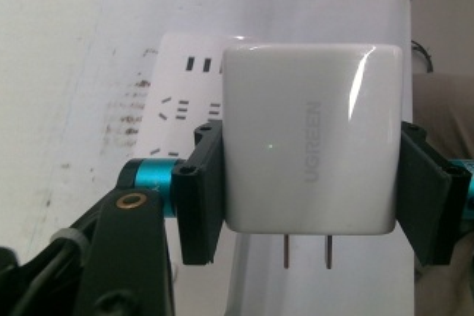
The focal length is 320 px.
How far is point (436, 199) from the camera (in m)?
0.07
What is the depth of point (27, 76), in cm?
28.8
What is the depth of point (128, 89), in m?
0.28
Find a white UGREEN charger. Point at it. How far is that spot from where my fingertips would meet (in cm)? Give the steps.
Where the fingertips would meet: at (306, 158), depth ≈ 11.2 cm
White UGREEN charger: at (310, 132), depth ≈ 8.8 cm
Ahead = object depth - fingertip depth = 8.8 - 11.2 = -2.4 cm
Right of the fingertips ≈ -0.1 cm
Down from the fingertips ≈ -0.9 cm
Total distance = sqrt(ahead^2 + right^2 + down^2) = sqrt((-2.4)^2 + (-0.1)^2 + (-0.9)^2) = 2.6 cm
